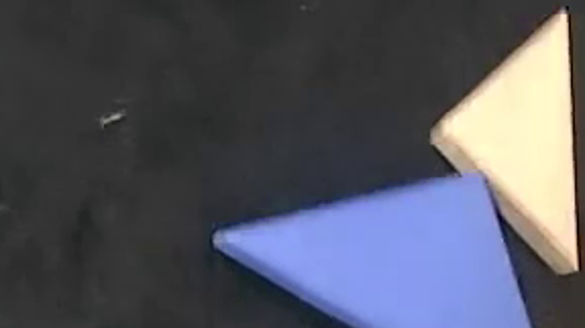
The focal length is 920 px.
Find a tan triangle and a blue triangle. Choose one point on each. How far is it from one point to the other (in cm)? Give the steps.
Tan triangle: at (506, 133), depth ≈ 16.5 cm
Blue triangle: at (406, 263), depth ≈ 15.5 cm
Difference in the image plane ≈ 3.0 cm
Depth difference = 16.5 - 15.5 = 1.0 cm
Distance = sqrt(difference in the image plane^2 + depth difference^2) = sqrt(3.0^2 + 1.0^2) = 3.2 cm
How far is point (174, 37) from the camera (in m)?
0.165
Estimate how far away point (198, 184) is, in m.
0.160
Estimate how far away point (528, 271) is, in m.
0.167
